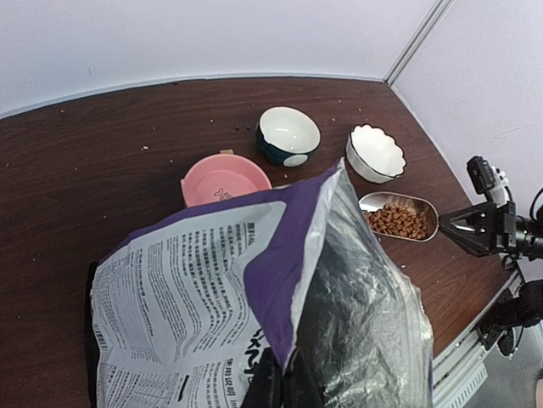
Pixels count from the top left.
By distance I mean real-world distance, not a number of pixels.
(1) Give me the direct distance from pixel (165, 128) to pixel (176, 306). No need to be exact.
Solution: Around 16 in.
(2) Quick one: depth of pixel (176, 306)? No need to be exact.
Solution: Around 6 in.
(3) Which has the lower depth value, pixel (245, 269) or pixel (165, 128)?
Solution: Pixel (245, 269).
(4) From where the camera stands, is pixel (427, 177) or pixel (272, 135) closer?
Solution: Pixel (272, 135).
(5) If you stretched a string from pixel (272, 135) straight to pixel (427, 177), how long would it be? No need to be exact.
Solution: Around 16 in.
